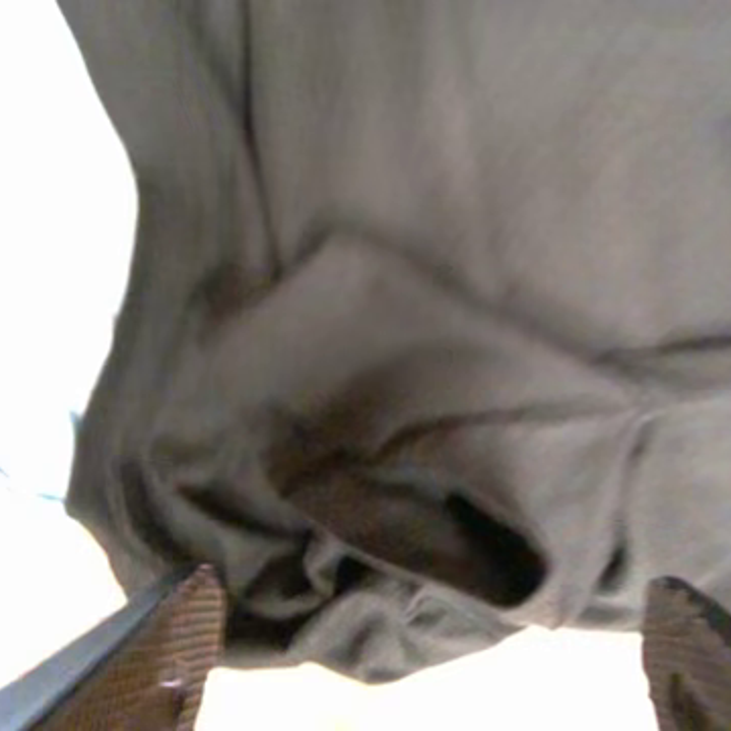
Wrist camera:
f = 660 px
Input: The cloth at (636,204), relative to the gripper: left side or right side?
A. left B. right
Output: B.
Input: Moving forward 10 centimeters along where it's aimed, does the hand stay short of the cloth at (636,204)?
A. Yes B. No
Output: A.
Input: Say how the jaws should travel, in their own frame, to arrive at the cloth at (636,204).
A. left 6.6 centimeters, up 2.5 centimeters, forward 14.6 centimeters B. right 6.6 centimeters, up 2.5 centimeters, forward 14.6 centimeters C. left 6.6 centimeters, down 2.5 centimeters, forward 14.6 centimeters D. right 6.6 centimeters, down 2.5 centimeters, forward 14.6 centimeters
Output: B.
